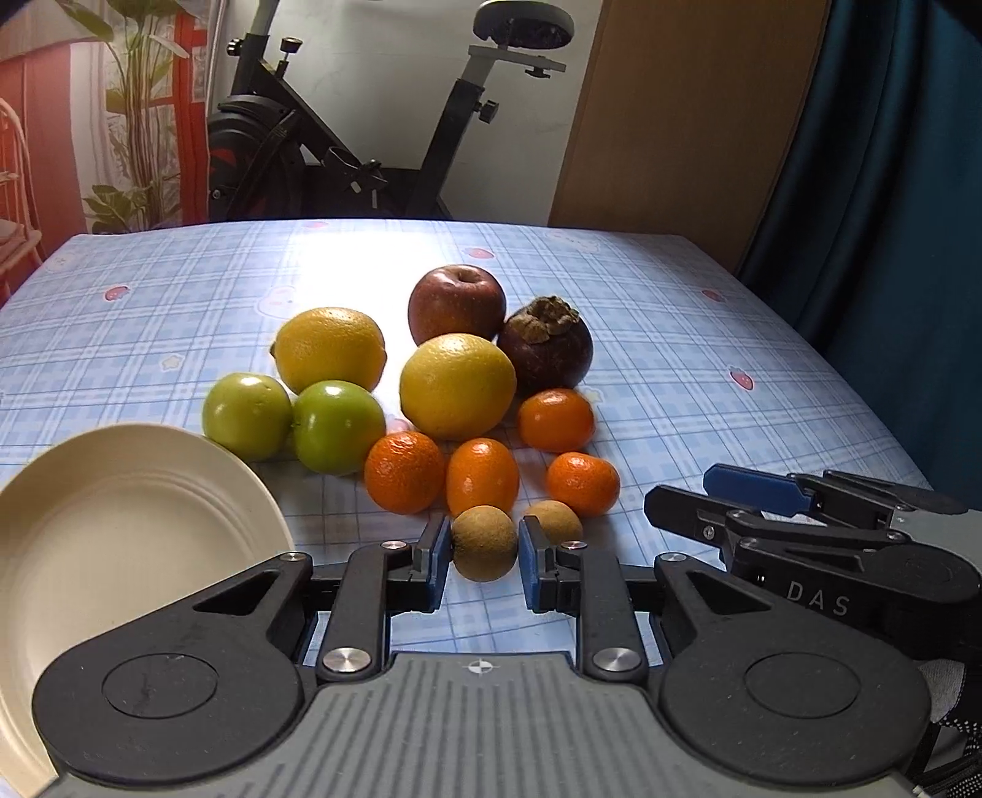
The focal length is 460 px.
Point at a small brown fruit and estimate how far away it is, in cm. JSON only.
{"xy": [483, 544], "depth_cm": 13.8}
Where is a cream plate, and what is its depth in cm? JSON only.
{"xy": [123, 528], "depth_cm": 16.7}
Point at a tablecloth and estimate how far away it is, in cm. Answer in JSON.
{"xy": [676, 369], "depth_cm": 34.1}
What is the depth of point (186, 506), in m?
0.184
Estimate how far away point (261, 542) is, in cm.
17.2
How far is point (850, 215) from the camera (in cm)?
41.6
